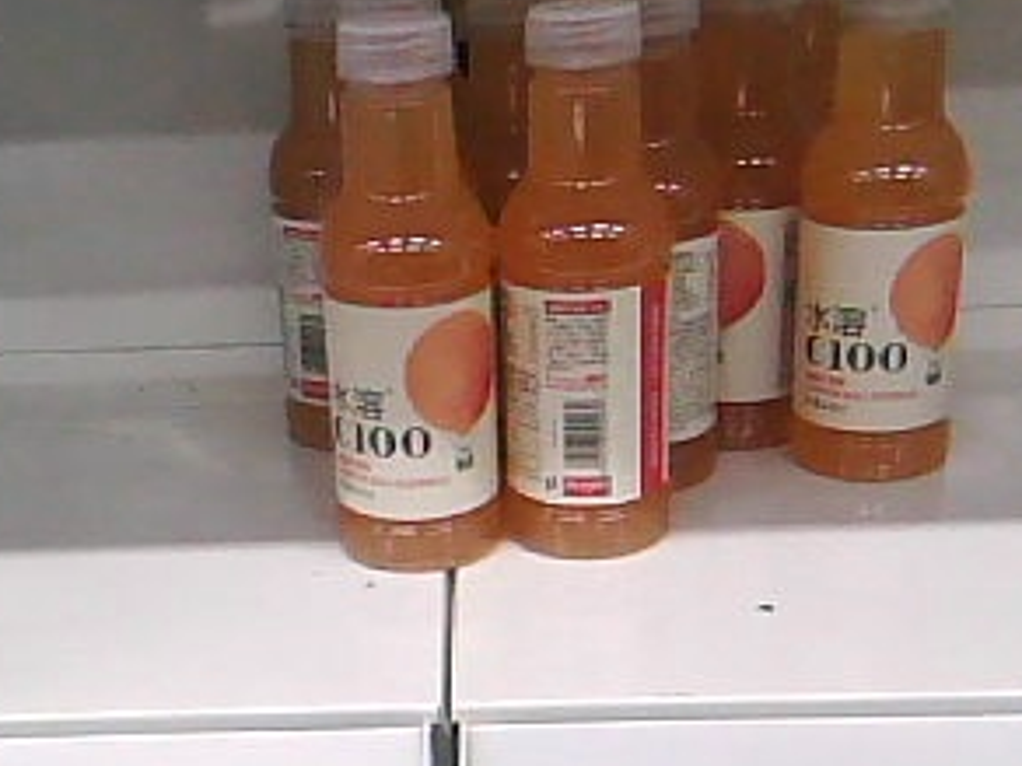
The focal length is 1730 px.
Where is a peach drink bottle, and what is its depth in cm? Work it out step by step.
Location: (586, 243)
Endpoints: (502, 278), (666, 278)
Size in pixels = 666 - 502 = 164 px
Physical size ≈ 5.8 cm
Distance = focal length · physical size / size in pixels = 1730 · 5.8 / 164 = 61.2 cm
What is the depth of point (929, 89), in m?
0.65
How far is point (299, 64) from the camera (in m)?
0.70
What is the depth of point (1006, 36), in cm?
78.3
